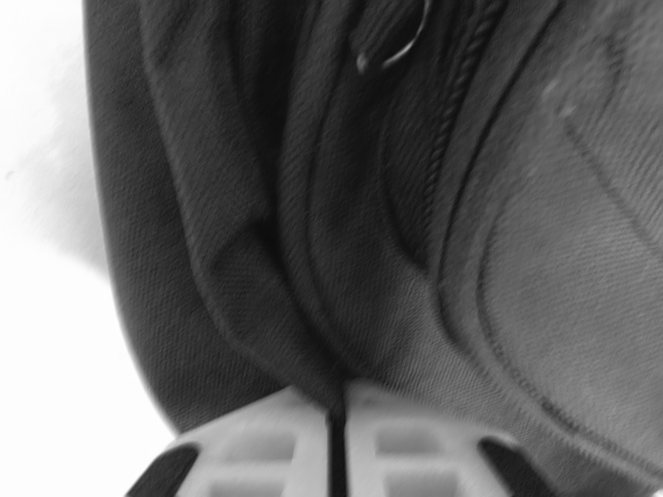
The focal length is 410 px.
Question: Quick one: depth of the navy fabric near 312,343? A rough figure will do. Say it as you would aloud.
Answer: eight centimetres

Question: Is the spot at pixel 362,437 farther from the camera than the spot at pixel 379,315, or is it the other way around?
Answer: the spot at pixel 379,315

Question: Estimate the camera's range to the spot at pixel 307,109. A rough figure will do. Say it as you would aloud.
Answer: seven centimetres

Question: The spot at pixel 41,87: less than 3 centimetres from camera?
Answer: no

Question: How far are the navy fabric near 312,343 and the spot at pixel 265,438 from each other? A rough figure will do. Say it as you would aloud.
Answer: two centimetres

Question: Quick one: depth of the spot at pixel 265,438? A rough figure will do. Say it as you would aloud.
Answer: seven centimetres

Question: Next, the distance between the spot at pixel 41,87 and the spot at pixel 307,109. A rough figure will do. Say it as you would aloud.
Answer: six centimetres

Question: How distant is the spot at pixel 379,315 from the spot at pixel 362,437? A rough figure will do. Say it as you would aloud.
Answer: three centimetres

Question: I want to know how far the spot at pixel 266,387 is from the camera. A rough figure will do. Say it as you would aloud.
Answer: ten centimetres

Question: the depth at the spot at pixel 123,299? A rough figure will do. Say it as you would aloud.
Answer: nine centimetres

